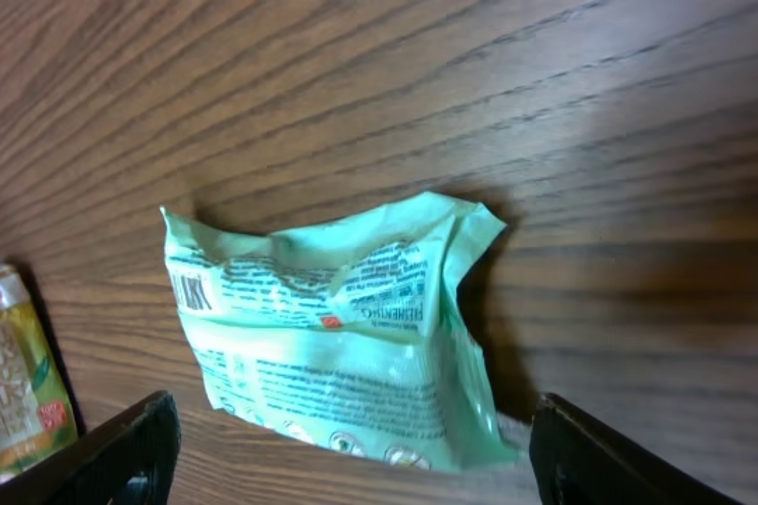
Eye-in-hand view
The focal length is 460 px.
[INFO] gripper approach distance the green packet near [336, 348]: 3.1 cm
